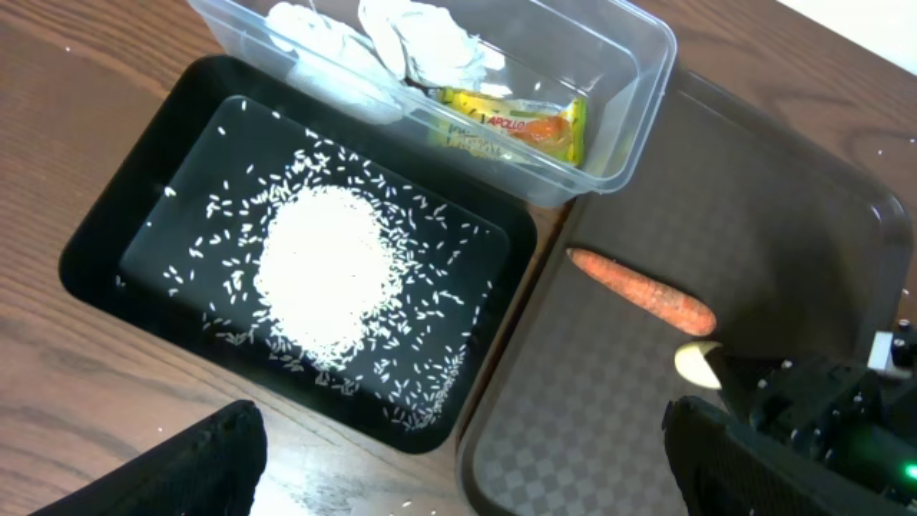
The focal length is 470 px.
Query: Which way, right or left, should you tell someone standing behind the camera and facing the same way to turn so the carrot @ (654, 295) is straight ahead?
Result: Right
Query: From which side should air be blown at the black tray @ (234, 122) to move it away from the photo's middle, left or right?
Result: Right
